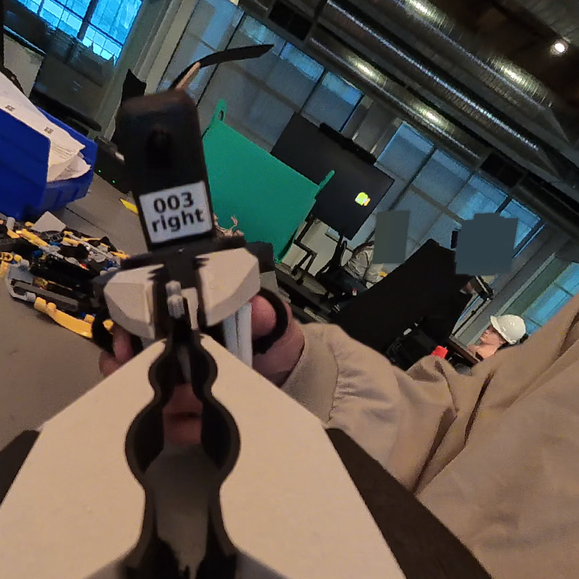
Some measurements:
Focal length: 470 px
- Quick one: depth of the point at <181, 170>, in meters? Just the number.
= 0.278
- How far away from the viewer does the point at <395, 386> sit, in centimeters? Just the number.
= 39.5
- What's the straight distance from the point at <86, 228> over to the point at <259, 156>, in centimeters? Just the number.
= 89.9
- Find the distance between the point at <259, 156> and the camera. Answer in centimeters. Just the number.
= 149.9
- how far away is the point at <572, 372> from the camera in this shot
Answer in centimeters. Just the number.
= 32.3
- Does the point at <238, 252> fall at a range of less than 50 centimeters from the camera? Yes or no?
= yes
